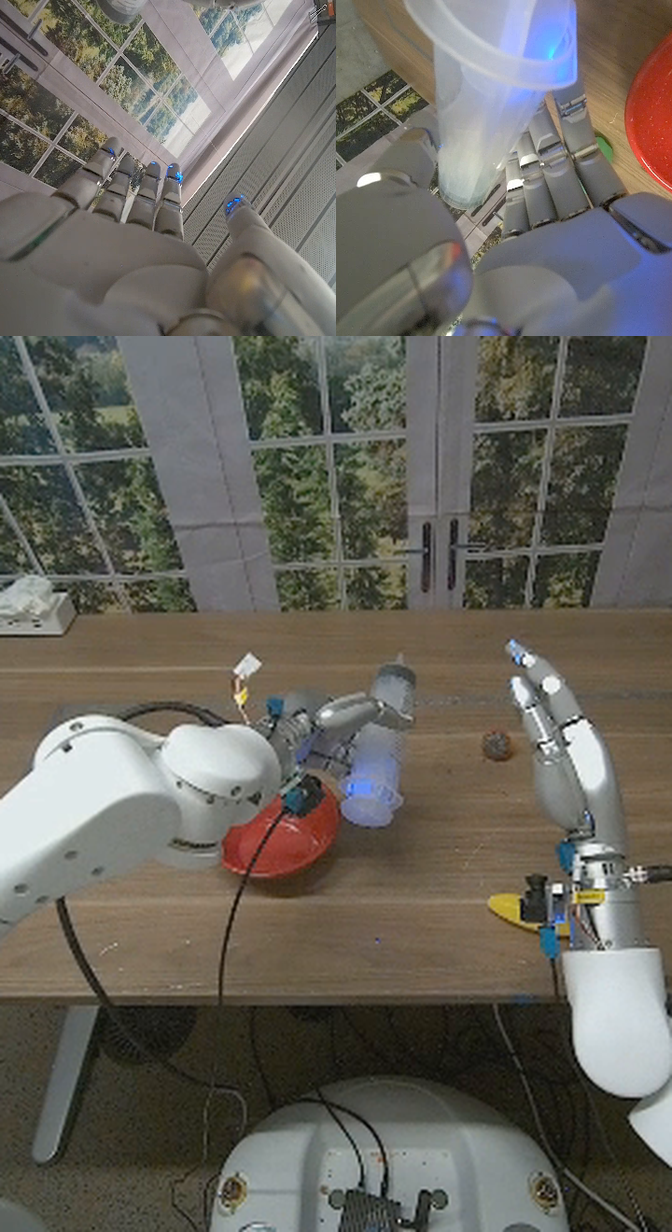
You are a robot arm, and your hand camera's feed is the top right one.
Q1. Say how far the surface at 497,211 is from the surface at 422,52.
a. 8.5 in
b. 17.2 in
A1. b

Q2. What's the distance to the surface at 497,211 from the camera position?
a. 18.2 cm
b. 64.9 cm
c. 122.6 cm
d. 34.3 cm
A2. b

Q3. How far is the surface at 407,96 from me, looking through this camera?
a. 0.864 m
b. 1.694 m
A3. a

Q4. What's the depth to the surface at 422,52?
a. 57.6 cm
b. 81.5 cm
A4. a

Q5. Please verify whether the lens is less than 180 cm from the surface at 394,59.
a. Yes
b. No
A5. a

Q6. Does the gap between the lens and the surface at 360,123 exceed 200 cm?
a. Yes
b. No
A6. b

